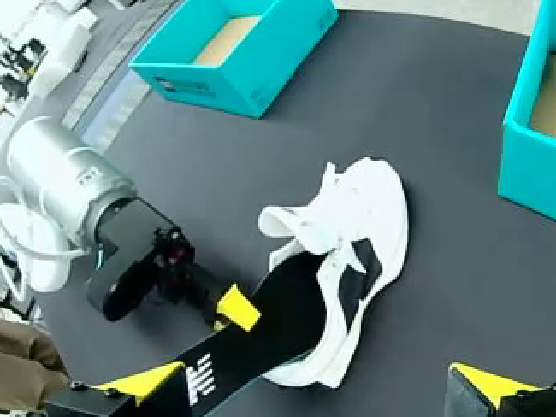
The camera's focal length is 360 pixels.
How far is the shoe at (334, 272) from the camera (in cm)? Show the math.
True span ≈ 25.2 cm
Opposite edges: (330, 164), (340, 381)
Apparent span = √((340 - 330)² + (381 - 164)²) = 217 px
Distance from the camera = focal length × true span / apparent span = 360 × 25.2 / 217 = 41.8 cm
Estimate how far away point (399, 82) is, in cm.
53.2
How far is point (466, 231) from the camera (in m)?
0.412
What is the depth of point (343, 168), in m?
0.512
